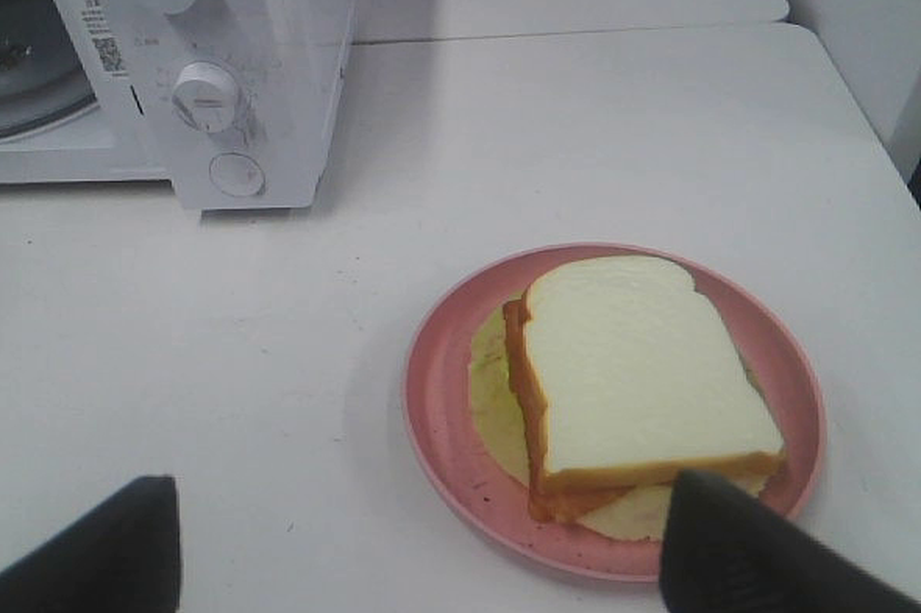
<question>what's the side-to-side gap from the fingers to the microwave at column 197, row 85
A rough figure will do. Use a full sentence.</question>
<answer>Measured left/right from the fingertips, the microwave sits 0.12 m left.</answer>
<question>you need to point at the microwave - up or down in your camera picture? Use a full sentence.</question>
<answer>Going by the hand-eye camera, the hand must shift toward the microwave up.</answer>
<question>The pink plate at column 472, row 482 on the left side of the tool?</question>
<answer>no</answer>
